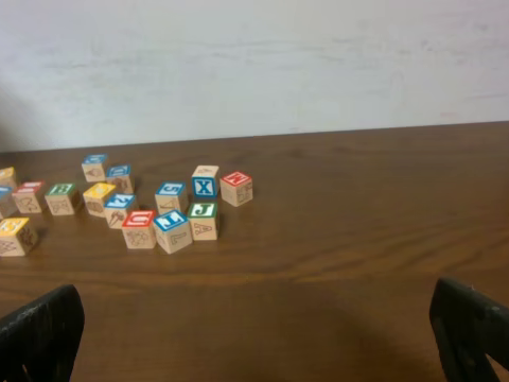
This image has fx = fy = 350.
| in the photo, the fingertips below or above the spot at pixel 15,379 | above |
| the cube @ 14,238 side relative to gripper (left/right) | left |
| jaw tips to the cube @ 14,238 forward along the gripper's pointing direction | 232 millimetres |
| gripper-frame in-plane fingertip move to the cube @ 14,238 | left 250 millimetres, down 124 millimetres |
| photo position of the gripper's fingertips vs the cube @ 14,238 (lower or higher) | lower |
